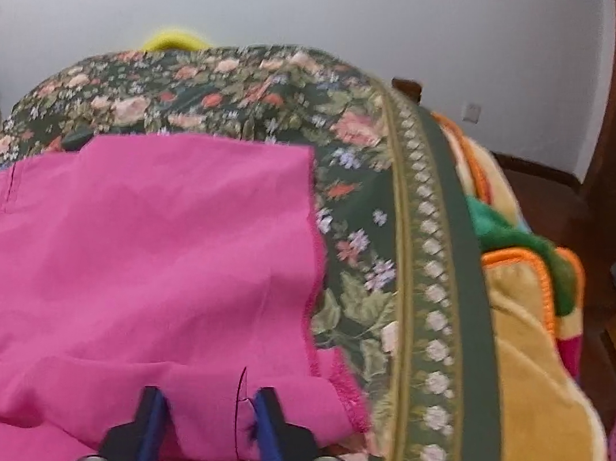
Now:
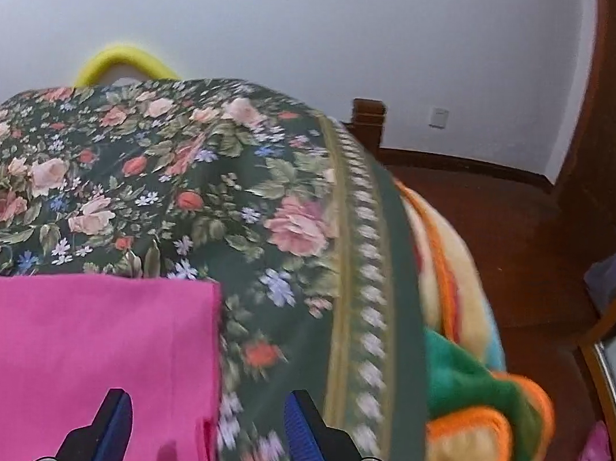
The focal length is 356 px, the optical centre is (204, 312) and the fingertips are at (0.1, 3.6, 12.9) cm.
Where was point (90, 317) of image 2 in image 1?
[203, 166]
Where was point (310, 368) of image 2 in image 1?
[380, 196]
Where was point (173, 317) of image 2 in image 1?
[274, 160]
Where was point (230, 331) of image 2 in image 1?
[315, 179]
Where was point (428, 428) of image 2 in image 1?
[481, 256]
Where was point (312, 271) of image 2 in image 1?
[370, 153]
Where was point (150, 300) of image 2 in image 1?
[255, 151]
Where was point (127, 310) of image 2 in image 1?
[236, 160]
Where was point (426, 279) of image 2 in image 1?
[462, 168]
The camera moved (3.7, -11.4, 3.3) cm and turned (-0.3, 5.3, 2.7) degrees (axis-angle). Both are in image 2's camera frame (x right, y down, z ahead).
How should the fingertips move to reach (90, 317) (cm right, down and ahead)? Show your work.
Same point in image 1: (203, 166)
Lens distortion: too large to triangulate
Depth by eye ≈ 19.5 cm
Right of the camera ≈ -6.5 cm
Down from the camera ≈ 0.3 cm
Offset = (right, down, depth) - fingertips = (-6.5, 0.3, 19.5) - (0.1, 3.6, 12.9) = (-6.6, -3.3, 6.6) cm
If I closed now, would that point be between the fingertips? no
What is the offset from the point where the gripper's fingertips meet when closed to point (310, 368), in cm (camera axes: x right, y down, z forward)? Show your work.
Same point in image 1: (380, 196)
Lens distortion: too large to triangulate
Depth by eye ≈ 18.8 cm
Right of the camera ≈ 5.9 cm
Down from the camera ≈ 3.1 cm
Offset = (right, down, depth) - fingertips = (5.9, 3.1, 18.8) - (0.1, 3.6, 12.9) = (5.8, -0.5, 5.9) cm
If I closed now, would that point be between the fingertips? no
